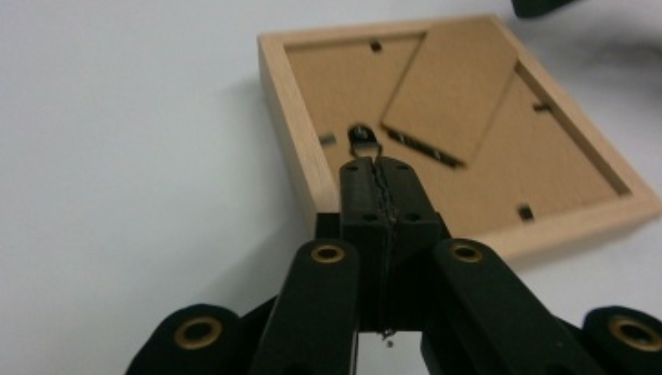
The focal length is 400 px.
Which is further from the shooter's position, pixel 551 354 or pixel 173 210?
pixel 173 210

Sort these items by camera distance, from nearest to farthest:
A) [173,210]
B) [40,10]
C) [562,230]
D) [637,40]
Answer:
[562,230] → [173,210] → [40,10] → [637,40]

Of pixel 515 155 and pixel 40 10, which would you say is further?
pixel 40 10

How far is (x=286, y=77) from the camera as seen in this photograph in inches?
6.16

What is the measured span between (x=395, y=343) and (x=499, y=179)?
6.7 centimetres

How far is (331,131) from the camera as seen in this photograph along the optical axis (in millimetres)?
145

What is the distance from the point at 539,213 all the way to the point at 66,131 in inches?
7.39

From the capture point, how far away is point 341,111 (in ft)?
0.496

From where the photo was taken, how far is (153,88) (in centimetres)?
18.5

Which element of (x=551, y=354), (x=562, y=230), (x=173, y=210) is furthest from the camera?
(x=173, y=210)

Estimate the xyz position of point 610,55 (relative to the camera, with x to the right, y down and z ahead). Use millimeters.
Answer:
(173, -82, 238)

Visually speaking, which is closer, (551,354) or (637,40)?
(551,354)

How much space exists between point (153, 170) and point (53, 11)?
12.7 centimetres

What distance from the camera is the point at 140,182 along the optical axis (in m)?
0.155

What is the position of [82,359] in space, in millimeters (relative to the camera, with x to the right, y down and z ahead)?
(-74, 51, 119)

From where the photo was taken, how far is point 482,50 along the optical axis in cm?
17.8

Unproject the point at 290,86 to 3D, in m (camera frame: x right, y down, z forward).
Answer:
(-0.016, -0.039, 0.154)

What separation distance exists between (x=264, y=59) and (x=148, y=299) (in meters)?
0.102

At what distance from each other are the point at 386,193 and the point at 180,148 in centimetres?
11.2

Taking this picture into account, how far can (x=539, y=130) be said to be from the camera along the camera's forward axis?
0.156 metres

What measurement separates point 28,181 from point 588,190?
0.209 metres

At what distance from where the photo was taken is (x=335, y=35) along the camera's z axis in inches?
6.84

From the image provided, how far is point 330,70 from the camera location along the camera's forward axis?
16.4 cm
